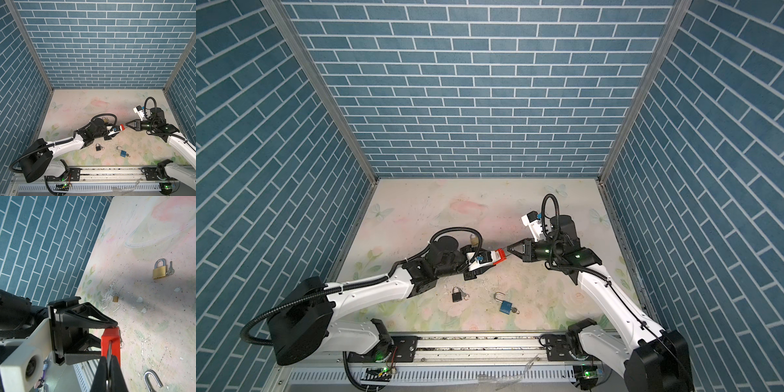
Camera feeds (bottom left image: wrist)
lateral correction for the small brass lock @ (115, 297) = right
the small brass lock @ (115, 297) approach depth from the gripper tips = 30.0 centimetres
